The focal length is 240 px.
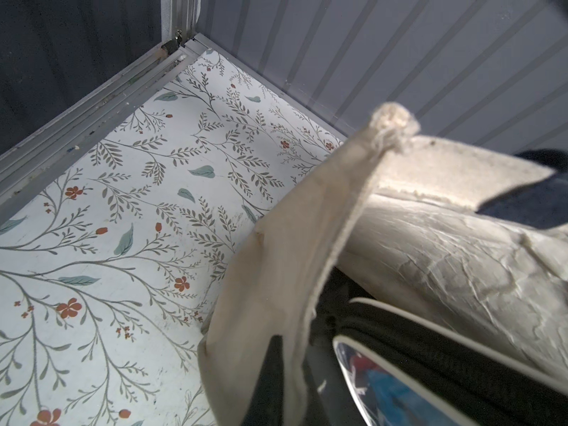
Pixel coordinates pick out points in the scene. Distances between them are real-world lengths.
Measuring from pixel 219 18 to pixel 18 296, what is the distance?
0.463 m

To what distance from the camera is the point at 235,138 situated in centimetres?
35.8

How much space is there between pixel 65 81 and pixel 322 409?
0.423m

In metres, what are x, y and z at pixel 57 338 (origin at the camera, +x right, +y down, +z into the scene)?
(-0.189, 0.098, 0.198)

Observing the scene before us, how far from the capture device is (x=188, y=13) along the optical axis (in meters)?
0.418

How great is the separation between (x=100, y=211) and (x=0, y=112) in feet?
0.475

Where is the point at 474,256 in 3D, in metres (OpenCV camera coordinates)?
(0.088, 0.019, 0.111)

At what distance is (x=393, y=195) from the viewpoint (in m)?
0.090

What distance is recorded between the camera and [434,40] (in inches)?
13.40

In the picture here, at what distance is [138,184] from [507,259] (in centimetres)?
31.9

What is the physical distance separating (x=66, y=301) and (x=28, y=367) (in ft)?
0.155

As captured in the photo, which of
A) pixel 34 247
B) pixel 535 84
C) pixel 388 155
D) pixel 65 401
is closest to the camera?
pixel 388 155

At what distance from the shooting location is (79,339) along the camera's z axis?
0.668 feet

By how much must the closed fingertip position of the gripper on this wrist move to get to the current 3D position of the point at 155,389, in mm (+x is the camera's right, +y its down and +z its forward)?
(-114, 96, 116)

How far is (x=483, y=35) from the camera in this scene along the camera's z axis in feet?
1.047

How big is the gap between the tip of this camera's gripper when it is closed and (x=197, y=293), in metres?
0.186

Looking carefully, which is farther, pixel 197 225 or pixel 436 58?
pixel 436 58

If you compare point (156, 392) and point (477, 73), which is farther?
point (477, 73)

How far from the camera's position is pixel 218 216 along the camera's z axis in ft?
0.976

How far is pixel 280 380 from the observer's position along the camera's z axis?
71 mm

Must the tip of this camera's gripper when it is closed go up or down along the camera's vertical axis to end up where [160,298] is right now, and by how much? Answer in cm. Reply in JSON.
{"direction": "down", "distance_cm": 2.9}

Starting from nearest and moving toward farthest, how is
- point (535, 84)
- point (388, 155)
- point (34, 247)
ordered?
point (388, 155) < point (34, 247) < point (535, 84)

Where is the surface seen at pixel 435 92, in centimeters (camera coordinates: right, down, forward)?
(24.6, -18.3, 38.8)

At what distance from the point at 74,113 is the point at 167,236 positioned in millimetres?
223

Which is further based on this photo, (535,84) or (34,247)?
(535,84)

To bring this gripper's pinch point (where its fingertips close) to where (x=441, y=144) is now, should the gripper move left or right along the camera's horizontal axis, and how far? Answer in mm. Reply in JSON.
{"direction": "right", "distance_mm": 47}

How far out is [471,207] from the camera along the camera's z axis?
0.091 meters
